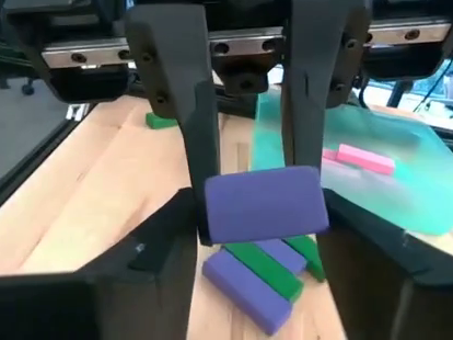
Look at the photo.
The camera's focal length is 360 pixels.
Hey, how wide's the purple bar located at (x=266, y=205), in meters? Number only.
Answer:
0.016
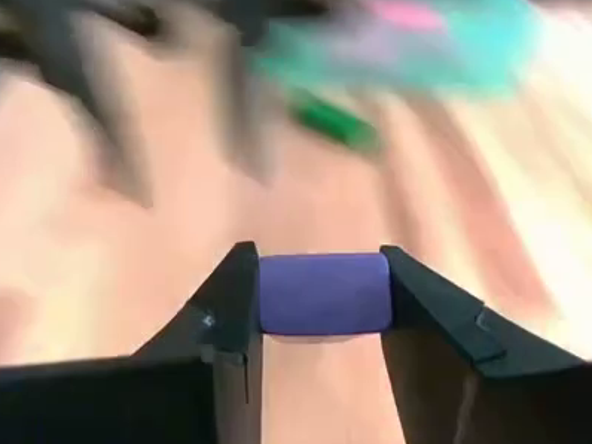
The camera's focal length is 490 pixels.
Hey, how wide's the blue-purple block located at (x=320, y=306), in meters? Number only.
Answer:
0.014
